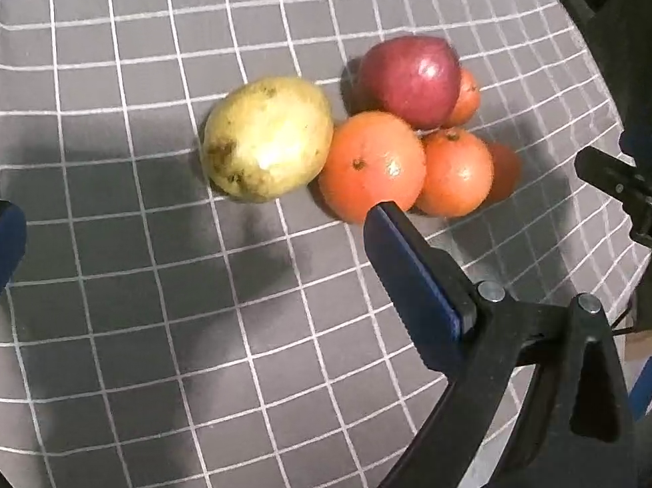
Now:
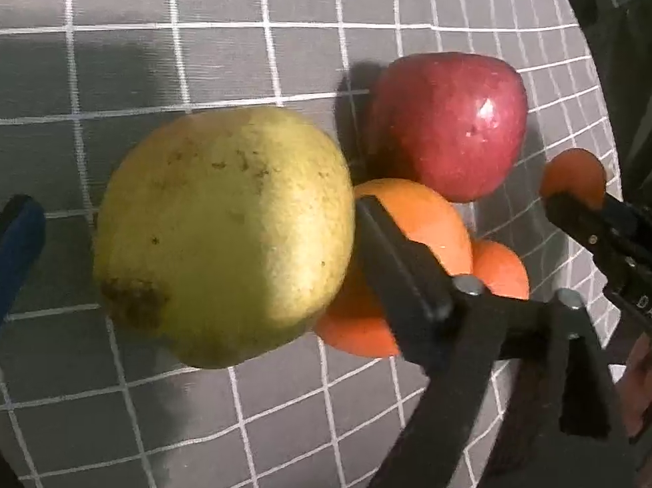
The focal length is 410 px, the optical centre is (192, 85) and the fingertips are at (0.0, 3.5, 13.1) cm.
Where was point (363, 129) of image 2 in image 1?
[358, 96]
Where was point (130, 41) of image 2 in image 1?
[212, 60]
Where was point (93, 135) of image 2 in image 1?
[198, 110]
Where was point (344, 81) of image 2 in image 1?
[344, 70]
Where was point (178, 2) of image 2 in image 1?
[236, 36]
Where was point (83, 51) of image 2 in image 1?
[187, 67]
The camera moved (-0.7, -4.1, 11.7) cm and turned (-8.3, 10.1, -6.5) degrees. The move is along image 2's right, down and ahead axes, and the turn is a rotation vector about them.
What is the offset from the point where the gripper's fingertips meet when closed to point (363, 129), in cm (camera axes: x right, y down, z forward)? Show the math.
Match in image 1: (358, 96)
Lens distortion: small
With the camera's turn undone = (358, 96) rotated by (8.3, -10.1, 6.5) degrees = (280, 51)
Parallax in x = 280 − 363 = -83 px
Pixels from centre = 280 − 192 = 88 px
Depth = (focal length × move right − pixels from centre × move ahead) ÷ parallax = (410 × (-0.7) − 88 × 11.7) ÷ (-83) = (-287 − 1029.6) ÷ (-83) = -1316.6 ÷ (-83) = 15.9 cm
Right of the camera ≈ 7.1 cm
Down from the camera ≈ 1.8 cm
From the fingertips = (right, down, depth) − fingertips = (7.1, 1.8, 15.9) − (0.0, 3.5, 13.1) = (7.1, -1.7, 2.8) cm
Between the fingers? no
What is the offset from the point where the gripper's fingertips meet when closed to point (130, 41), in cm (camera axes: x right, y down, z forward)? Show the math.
Match in image 1: (212, 60)
Lens distortion: small
With the camera's turn undone = (212, 60) rotated by (8.3, -10.1, 6.5) degrees = (145, -3)
Parallax in y = -3 − 41 = -44 px
Pixels from centre = -3 − 85 = -88 px
Depth = (focal length × move down − pixels from centre × move ahead) ÷ parallax = (410 × (-4.1) − (-88) × 11.7) ÷ (-44) = (-1681 − (-1029.6)) ÷ (-44) = -651.4 ÷ (-44) = 14.8 cm
Right of the camera = (x − centre x) × depth ÷ focal length = (130 − 192) × 14.8 ÷ 410 = -2.2 cm
Down from the camera = (y − centre y) × depth ÷ focal length = (41 − 85) × 14.8 ÷ 410 = -1.6 cm
From the fingertips = (right, down, depth) − fingertips = (-2.2, -1.6, 14.8) − (0.0, 3.5, 13.1) = (-2.2, -5.1, 1.7) cm
Between the fingers? no
